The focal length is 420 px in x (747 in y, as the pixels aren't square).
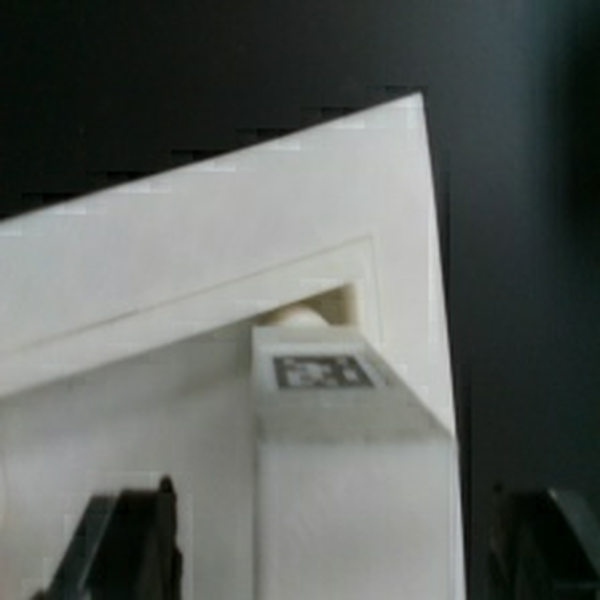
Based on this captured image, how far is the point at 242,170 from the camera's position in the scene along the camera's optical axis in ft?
0.390

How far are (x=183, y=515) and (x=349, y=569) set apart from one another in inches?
3.96

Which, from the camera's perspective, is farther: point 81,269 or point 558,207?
point 558,207

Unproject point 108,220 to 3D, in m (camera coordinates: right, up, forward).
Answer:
(-0.053, 0.011, 0.115)

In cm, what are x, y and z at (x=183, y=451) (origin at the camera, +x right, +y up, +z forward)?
(-4.2, -3.0, 14.7)

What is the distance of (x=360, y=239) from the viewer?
0.410ft

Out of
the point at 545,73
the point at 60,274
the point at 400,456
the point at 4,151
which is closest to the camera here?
the point at 400,456

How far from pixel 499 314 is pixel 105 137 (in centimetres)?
14.8

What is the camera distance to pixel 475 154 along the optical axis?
0.524ft

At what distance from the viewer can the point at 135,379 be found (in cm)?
14.4

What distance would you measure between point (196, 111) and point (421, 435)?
0.109 m

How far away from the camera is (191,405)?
14.7cm

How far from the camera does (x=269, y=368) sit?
90mm

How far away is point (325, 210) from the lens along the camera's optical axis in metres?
0.123

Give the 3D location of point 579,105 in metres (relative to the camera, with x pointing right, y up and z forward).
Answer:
(0.107, 0.041, 0.165)

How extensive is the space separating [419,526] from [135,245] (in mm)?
87

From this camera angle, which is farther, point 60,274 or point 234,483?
point 234,483

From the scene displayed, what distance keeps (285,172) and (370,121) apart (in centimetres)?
2.7

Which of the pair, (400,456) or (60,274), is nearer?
(400,456)

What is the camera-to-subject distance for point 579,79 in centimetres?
16.4

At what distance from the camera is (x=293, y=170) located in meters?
0.121

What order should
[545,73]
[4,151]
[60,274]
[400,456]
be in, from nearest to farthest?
[400,456] → [60,274] → [4,151] → [545,73]

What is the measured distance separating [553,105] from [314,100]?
0.093 metres
